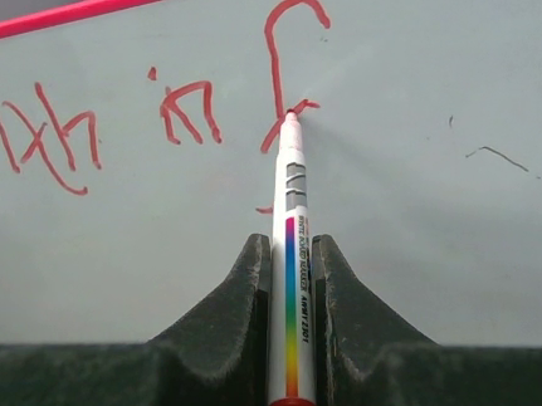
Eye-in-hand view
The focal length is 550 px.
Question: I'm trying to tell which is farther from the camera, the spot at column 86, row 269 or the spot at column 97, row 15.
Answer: the spot at column 86, row 269

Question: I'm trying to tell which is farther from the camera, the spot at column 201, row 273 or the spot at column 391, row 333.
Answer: the spot at column 201, row 273

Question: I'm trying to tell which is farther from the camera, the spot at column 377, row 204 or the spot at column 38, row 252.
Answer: the spot at column 38, row 252

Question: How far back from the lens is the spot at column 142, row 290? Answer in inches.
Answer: 12.0 in

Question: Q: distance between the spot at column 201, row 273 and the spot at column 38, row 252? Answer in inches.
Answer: 3.9 in

